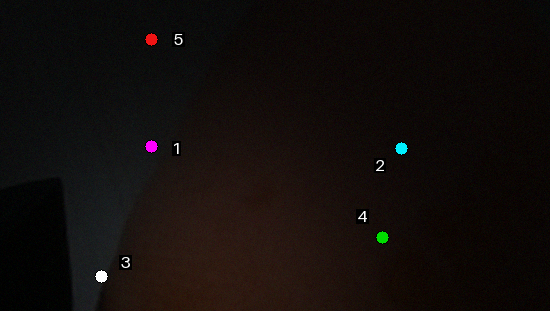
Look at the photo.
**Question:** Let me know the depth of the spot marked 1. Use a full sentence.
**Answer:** The scene depth at the spot marked 1 is 131 mm.

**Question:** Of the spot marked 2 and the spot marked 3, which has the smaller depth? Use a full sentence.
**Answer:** The nearer to the camera, of the spot marked 2 and the spot marked 3, is the spot marked 2.

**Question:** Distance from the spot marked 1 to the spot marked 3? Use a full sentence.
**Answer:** In the real scene, the spot marked 3 and the spot marked 1 are separated by 29 mm, point to point.

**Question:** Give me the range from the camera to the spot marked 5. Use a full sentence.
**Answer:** The camera's distance to the spot marked 5 comes out to 139 mm.

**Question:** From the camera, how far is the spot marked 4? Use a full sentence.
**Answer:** Seen from the camera, the spot marked 4 lies at a depth of 72 mm.

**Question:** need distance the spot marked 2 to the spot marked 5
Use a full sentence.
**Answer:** The actual distance between the spot marked 2 and the spot marked 5 is close to 81 mm.

